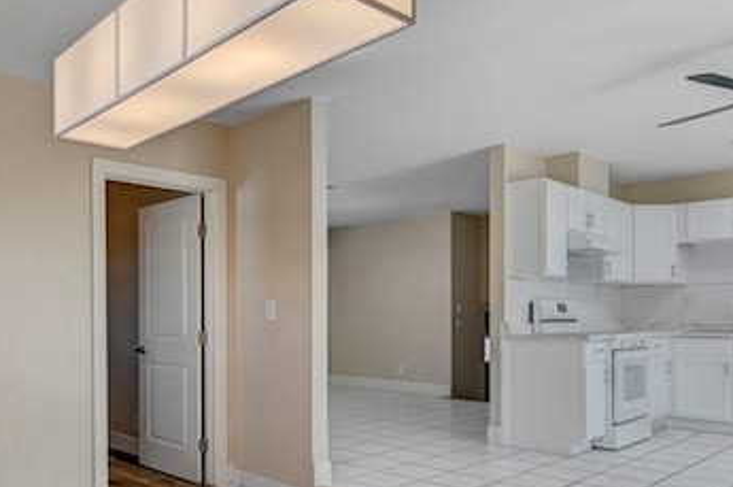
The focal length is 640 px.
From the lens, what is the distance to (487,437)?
17.9 feet

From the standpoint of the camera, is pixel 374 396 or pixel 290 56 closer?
pixel 290 56

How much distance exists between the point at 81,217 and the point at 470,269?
6.28 m

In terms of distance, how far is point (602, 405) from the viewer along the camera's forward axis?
510 centimetres

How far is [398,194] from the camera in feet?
24.6

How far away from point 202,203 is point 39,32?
1.63 meters

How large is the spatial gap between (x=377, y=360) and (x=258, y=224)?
210 inches

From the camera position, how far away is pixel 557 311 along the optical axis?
597 centimetres

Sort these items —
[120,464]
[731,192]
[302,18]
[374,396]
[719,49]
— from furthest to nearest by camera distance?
1. [374,396]
2. [731,192]
3. [120,464]
4. [719,49]
5. [302,18]

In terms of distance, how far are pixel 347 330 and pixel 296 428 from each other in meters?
5.77

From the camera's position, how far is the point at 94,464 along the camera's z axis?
3.49 meters

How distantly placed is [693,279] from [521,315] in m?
2.39

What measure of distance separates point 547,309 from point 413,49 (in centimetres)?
314

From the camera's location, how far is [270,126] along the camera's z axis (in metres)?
4.26

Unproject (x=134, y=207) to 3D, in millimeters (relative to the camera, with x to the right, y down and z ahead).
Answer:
(-1945, -302, 5195)

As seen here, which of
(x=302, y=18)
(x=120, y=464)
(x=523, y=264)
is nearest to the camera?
(x=302, y=18)

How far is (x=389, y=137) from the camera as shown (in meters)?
5.13

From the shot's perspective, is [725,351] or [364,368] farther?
[364,368]

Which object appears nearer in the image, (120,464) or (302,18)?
(302,18)

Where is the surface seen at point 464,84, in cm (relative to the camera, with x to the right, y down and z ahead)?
(54, -92, 406)

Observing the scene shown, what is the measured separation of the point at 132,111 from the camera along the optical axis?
2.25m

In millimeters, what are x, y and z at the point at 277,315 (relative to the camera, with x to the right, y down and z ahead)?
(-586, 468, 4069)

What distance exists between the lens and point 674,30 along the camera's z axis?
3513mm
